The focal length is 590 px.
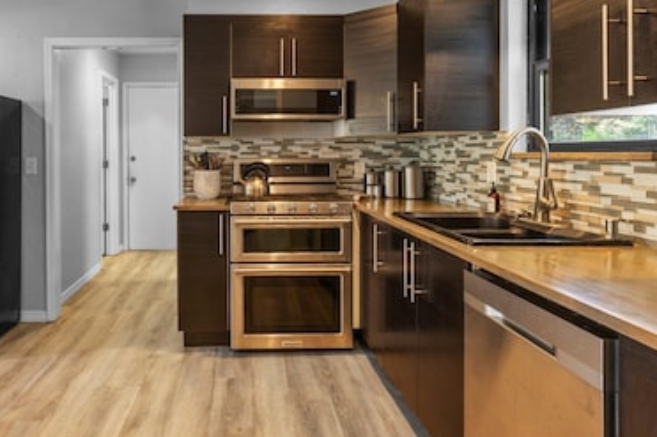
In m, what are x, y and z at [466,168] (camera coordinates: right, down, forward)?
(0.74, -0.28, 3.34)

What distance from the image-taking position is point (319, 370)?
10.9 feet

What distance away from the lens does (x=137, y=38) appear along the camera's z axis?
4008 millimetres

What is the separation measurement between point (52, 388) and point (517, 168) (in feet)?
8.29

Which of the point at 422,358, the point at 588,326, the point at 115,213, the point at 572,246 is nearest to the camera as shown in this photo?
the point at 588,326

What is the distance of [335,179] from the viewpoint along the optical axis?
4166 millimetres

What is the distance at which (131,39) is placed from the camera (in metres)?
3.99

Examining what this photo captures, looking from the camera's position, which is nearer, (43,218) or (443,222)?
(443,222)

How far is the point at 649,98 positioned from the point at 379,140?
2805mm

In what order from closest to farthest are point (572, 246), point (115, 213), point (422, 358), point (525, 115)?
point (572, 246)
point (422, 358)
point (525, 115)
point (115, 213)

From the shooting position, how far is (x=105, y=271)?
18.6 ft

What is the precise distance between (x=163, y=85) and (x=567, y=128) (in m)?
4.98

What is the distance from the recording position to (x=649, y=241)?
1983mm

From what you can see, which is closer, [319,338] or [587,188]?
[587,188]

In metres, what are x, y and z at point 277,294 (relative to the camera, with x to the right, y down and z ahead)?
(-0.32, 0.44, 3.51)

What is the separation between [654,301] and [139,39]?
367 centimetres

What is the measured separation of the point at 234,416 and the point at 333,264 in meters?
1.13

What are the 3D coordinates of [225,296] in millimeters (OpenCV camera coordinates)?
(-627, 462, 3536)

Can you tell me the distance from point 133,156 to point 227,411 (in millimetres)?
4510

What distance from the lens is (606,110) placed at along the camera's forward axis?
157 cm

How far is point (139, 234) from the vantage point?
6.75 meters

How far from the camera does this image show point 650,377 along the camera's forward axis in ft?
3.73

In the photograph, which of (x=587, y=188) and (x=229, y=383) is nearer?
(x=587, y=188)
